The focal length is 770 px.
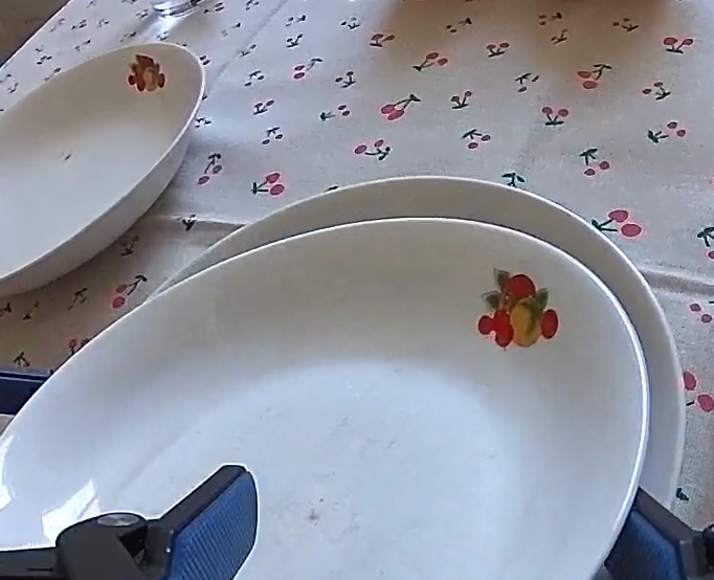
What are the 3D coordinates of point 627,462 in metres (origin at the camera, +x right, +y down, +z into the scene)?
(0.046, 0.029, 0.126)

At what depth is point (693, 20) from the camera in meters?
0.32

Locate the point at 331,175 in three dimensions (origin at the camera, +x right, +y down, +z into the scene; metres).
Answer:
(-0.011, -0.048, 0.327)

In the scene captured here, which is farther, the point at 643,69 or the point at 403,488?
the point at 643,69

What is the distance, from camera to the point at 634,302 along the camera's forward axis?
6.63 inches

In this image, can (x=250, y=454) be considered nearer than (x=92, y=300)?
Yes

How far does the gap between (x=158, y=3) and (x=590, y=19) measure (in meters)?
0.30

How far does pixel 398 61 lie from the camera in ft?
1.21

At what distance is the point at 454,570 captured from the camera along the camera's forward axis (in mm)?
152

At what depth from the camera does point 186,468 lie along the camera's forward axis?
19.2cm

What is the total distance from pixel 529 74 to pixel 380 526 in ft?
0.75

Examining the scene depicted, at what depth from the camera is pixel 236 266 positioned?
0.22 metres

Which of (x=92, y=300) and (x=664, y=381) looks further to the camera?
(x=92, y=300)

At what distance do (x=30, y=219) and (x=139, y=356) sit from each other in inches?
8.94

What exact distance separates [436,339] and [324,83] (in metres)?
0.22

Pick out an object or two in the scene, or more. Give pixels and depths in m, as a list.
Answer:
- table [557,90]: 0.313 m

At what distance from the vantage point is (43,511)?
0.579ft

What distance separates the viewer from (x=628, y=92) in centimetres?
29.8
